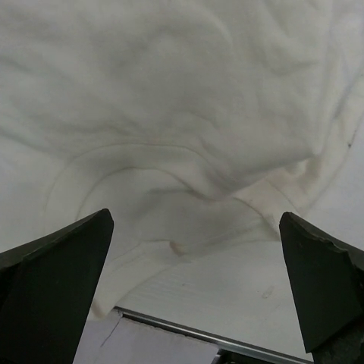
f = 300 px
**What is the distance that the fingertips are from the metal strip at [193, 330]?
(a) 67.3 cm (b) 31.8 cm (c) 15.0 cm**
(c)

